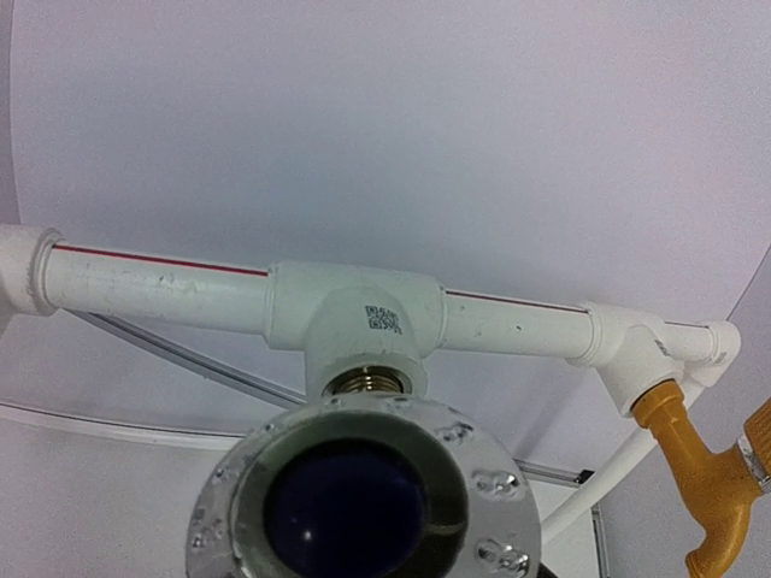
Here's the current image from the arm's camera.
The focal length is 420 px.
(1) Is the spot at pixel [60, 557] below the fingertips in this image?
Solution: Yes.
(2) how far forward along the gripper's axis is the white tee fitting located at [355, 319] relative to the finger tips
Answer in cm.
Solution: Approximately 6 centimetres.
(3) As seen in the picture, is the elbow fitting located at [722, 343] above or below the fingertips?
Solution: The elbow fitting located at [722, 343] appears above the fingertips in the picture.
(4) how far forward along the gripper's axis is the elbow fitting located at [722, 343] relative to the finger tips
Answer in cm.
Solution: Approximately 11 centimetres.
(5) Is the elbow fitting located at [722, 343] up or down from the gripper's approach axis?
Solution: Move the gripper down.
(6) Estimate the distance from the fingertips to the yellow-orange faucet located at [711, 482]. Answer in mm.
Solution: Approximately 150 millimetres.
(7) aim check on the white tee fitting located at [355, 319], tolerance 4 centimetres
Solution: yes
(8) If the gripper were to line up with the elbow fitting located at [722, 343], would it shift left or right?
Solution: I'd say right.
